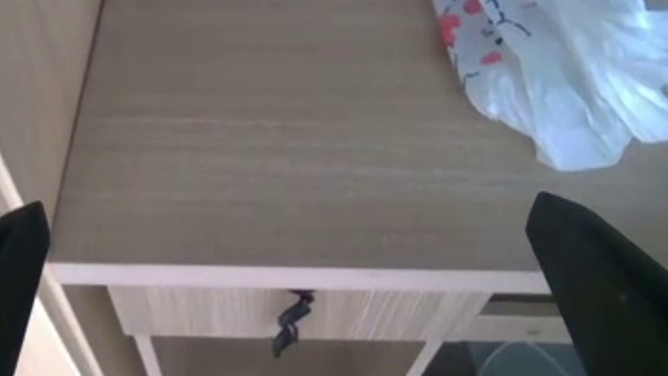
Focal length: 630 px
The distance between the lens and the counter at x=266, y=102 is 49.3 cm.
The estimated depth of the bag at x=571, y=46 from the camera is 44.5 cm.
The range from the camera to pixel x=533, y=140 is 48.1 cm.
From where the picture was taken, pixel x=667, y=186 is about 49.9 cm away.
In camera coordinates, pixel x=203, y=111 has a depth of 47.6 cm.
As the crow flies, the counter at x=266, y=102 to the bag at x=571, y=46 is 21.2 cm.
